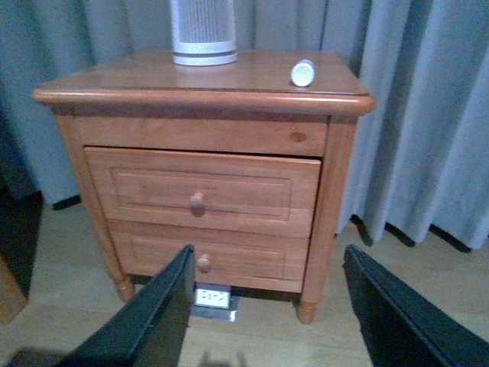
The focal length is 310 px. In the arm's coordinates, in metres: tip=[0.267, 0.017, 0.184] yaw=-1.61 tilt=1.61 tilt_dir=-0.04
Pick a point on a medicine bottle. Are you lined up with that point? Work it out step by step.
Medicine bottle: at (303, 73)
Spot straight below the gripper: below the image
Offset right in the image ≈ 0.072 m
Offset up in the image ≈ 0.363 m
Image right, in the arm's axes = (cos(yaw), sin(yaw)) = (cos(-1.61), sin(-1.61)) = (-0.039, -0.999)
Image up, in the arm's axes = (-sin(yaw), cos(yaw)) = (0.999, -0.039)
Move = offset right × image right + offset up × image up = 0.072 × (-0.039, -0.999) + 0.363 × (0.999, -0.039) = (0.360, -0.086) m
New position = tip + move = (0.267, 0.017) + (0.360, -0.086) = (0.627, -0.069) m
Distance to move = √(0.360² + (-0.086)²) = 0.370 m
Lined up (within 0.02 m)? 0.370 ≥ 0.02, so no
